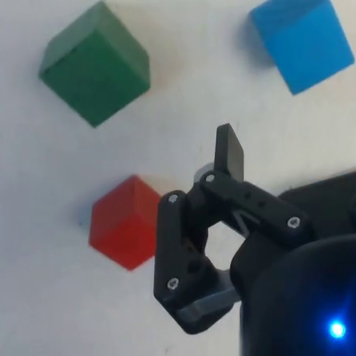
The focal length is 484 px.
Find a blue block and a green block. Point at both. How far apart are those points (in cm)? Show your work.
Blue block: pixel (303, 33), depth ≈ 31.4 cm
Green block: pixel (96, 61), depth ≈ 30.0 cm
Offset across the image ≈ 13.1 cm
Depth offset = 31.4 − 30.0 = 1.4 cm
Distance = √(offset across the image² + depth offset²) = √(13.1² + 1.4²) = 13.2 cm
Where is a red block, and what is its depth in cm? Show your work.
Position in the image: (124, 222)
Edges: (119, 264), (128, 178)
Size in the image = √((128 − 119)² + (264 − 178)²) = 86 px
Actual size ≈ 7.3 cm
Distance = focal length × actual size ÷ size in the image = 484 × 7.3 ÷ 86 = 41.1 cm
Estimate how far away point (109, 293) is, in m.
0.51
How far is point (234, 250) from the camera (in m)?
0.50
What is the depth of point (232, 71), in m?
0.38
